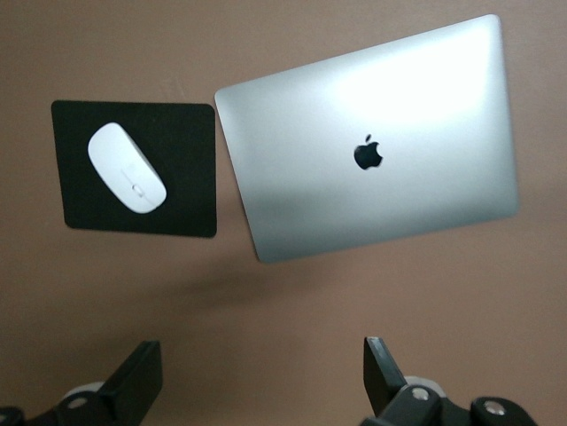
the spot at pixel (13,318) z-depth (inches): 19.6
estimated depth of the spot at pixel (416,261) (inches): 16.3
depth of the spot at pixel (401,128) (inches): 14.8
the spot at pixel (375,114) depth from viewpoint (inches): 14.8
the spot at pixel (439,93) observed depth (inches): 14.3
